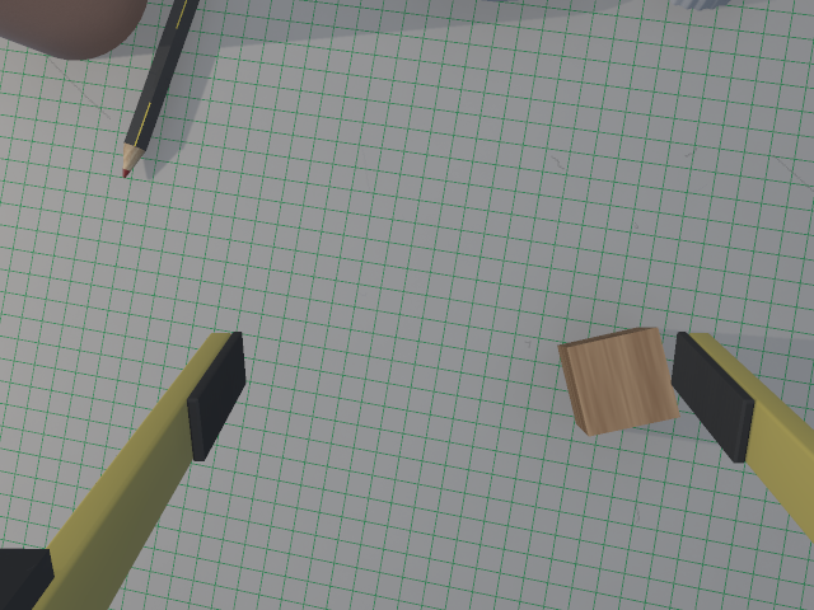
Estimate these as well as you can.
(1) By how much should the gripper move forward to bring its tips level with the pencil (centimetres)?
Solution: approx. 14.3 centimetres
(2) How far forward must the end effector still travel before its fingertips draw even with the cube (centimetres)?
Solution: approx. 6.7 centimetres
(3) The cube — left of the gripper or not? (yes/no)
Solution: no
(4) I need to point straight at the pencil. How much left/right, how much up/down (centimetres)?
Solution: left: 11.6 centimetres, up: 6.1 centimetres
